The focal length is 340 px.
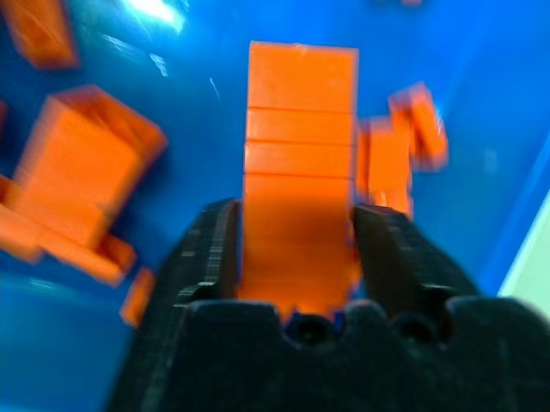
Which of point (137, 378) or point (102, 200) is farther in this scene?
point (102, 200)

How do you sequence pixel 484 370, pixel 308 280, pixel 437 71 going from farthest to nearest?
1. pixel 437 71
2. pixel 308 280
3. pixel 484 370

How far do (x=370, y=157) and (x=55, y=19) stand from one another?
0.394 feet

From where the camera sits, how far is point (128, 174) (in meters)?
0.11

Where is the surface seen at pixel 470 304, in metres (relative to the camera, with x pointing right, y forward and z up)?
(0.037, 0.062, -0.018)

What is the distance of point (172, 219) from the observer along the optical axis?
0.13m

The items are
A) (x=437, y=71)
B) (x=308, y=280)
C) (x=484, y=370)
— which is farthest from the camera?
(x=437, y=71)

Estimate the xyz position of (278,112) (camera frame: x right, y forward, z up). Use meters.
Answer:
(0.002, 0.111, 0.030)

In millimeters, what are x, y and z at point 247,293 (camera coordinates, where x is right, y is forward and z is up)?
(-7, 106, -27)

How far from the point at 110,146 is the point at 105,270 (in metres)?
0.05

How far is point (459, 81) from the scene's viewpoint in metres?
0.15

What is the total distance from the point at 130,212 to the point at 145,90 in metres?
0.05

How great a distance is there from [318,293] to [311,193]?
0.03m

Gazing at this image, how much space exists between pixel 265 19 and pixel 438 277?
0.364 feet

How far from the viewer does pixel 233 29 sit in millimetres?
128

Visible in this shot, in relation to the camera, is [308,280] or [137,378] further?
[308,280]

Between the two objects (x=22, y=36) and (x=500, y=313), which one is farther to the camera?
(x=22, y=36)

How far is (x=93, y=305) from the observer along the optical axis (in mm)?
132

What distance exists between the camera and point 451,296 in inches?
2.63

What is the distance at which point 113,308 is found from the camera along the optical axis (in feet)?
0.44

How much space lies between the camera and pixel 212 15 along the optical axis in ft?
0.42

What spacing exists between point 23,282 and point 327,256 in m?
0.12

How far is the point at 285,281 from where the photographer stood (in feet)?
0.35
